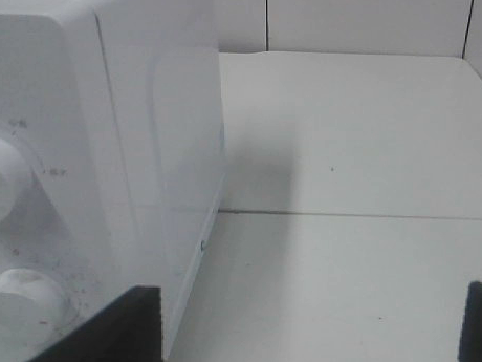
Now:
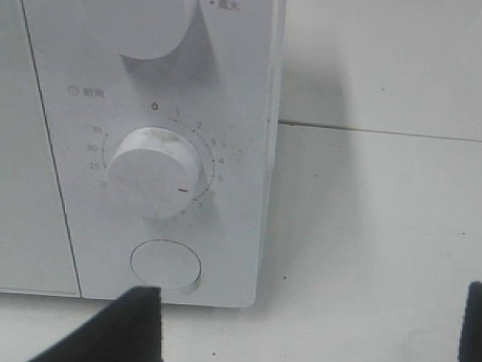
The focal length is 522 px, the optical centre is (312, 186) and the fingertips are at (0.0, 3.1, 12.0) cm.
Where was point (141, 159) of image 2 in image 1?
[0, 301]
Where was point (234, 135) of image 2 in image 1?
[89, 270]
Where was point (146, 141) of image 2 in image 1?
[6, 284]
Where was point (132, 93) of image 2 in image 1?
out of view
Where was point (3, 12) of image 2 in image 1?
out of view
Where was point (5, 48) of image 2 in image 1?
out of view
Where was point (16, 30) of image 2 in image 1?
out of view
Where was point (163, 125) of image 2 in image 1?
[27, 266]
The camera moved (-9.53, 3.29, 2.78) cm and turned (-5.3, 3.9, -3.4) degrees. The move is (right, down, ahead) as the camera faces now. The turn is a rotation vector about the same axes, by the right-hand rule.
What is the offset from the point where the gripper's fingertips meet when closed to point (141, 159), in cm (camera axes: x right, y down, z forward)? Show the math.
Match in image 1: (0, 301)
Lens distortion: small
With the camera's turn undone = (0, 301) rotated by (5.3, -3.9, 3.4) degrees = (-50, 235)
Shift in x = -50 - 141 = -191 px
Pixels from centre = -50 - 312 = -362 px
Depth = (focal length * move right - pixels from centre * move ahead) / shift = (522 * (-9.53) - (-362) * 2.78) / (-191) = (-4974.66 - (-1006.36)) / (-191) = -3968.3 / (-191) = 20.8 cm
Right of the camera = (x - centre x) * depth / focal length = (141 - 312) * 20.8 / 522 = -6.8 cm
Down from the camera = (y - centre y) * depth / focal length = (159 - 186) * 20.8 / 522 = -1.1 cm
From the fingertips = (right, down, depth) - fingertips = (-6.8, -1.1, 20.8) - (0.0, 3.1, 12.0) = (-6.8, -4.2, 8.8) cm
Between the fingers? no
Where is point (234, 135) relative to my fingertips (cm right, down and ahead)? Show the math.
Match in image 1: (89, 270)
Lens distortion: small
With the camera's turn undone = (89, 270) rotated by (5.3, -3.9, 3.4) degrees = (45, 208)
Shift in x = 45 - 234 = -189 px
Pixels from centre = 45 - 312 = -267 px
Depth = (focal length * move right - pixels from centre * move ahead) / shift = (522 * (-9.53) - (-267) * 2.78) / (-189) = (-4974.66 - (-742.26)) / (-189) = -4232.4 / (-189) = 22.4 cm
Right of the camera = (x - centre x) * depth / focal length = (234 - 312) * 22.4 / 522 = -3.3 cm
Down from the camera = (y - centre y) * depth / focal length = (135 - 186) * 22.4 / 522 = -2.2 cm
From the fingertips = (right, down, depth) - fingertips = (-3.3, -2.2, 22.4) - (0.0, 3.1, 12.0) = (-3.3, -5.3, 10.4) cm
Between the fingers? no
